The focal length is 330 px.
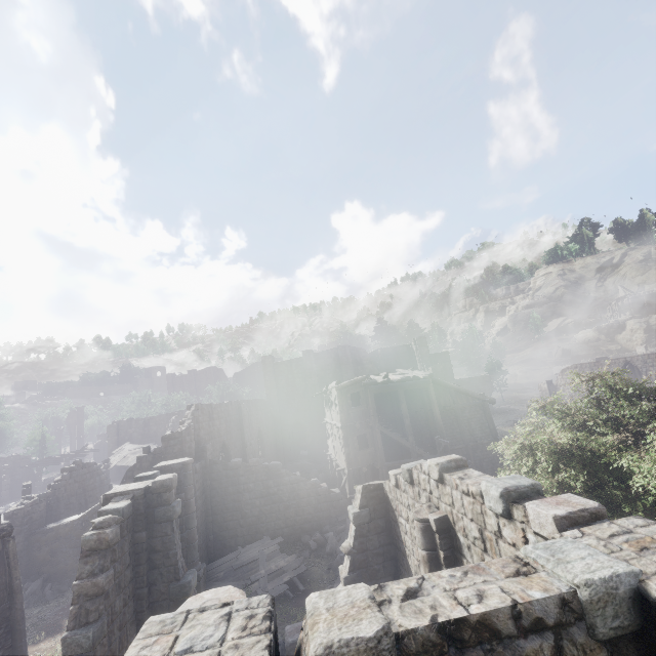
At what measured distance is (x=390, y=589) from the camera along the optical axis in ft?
11.2

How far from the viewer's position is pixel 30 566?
60.2ft

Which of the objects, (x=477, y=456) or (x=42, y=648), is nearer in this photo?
(x=42, y=648)

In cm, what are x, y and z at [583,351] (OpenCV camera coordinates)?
(5560, 501, 7131)

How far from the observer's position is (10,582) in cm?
1120

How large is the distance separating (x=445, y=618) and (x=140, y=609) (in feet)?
39.9

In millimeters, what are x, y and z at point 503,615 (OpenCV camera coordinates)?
(1571, 2570, 2932)

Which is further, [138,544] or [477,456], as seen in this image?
[477,456]

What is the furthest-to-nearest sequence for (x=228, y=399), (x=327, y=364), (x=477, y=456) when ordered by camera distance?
(x=228, y=399)
(x=327, y=364)
(x=477, y=456)

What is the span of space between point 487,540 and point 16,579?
15422 millimetres

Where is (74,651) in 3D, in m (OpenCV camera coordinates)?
(-6.18, 7.88, 8.00)

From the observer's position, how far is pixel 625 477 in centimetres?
860

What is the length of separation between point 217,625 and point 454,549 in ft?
20.3

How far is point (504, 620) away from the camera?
2.92 metres

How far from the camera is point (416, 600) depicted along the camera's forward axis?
319 centimetres

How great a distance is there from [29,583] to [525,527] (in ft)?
82.3

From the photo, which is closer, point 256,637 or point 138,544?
point 256,637

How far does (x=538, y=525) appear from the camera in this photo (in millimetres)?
4574

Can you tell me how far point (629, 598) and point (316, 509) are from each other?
19.9 m

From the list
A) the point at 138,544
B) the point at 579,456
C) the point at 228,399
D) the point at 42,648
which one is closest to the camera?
the point at 579,456

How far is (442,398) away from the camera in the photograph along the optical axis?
1014 inches

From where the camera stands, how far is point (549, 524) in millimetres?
4367

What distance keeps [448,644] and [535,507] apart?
8.53ft
